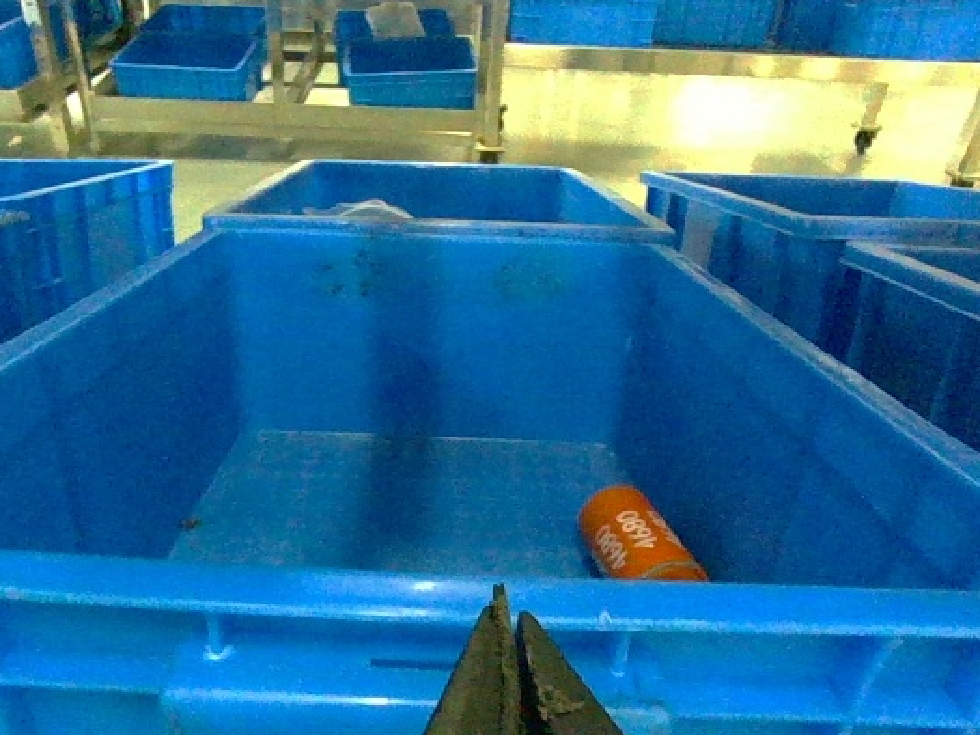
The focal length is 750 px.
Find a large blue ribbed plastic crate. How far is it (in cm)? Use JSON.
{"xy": [454, 198], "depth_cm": 95.2}
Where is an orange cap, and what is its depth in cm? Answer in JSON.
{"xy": [630, 538], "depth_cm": 40.1}
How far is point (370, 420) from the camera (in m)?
0.575
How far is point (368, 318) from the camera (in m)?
0.544
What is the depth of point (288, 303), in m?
0.539
